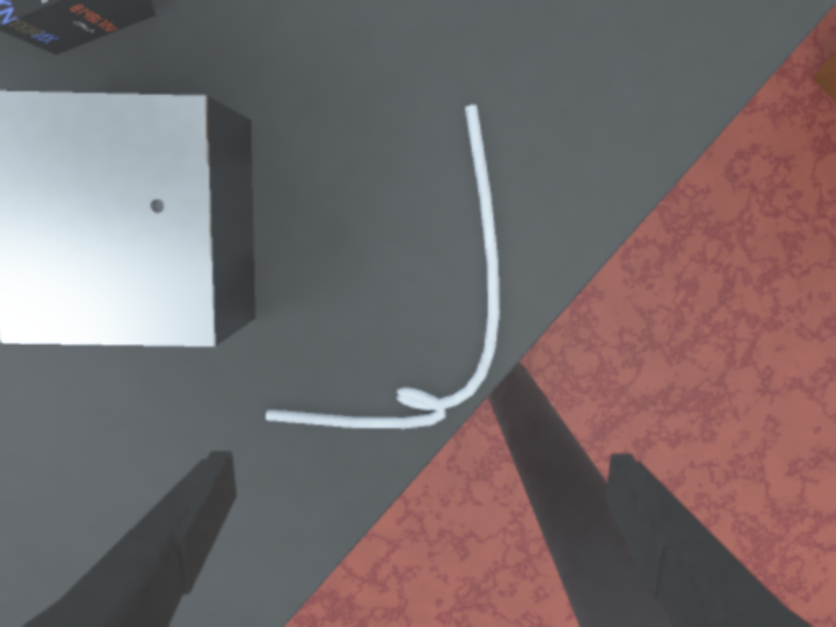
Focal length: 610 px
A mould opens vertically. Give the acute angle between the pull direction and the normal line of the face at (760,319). approx. 0 deg
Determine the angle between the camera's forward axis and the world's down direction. approx. 10 deg
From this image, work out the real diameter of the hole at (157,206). approx. 6 millimeters
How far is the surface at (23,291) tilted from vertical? approx. 90 deg
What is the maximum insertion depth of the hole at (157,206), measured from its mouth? approx. 6 millimeters
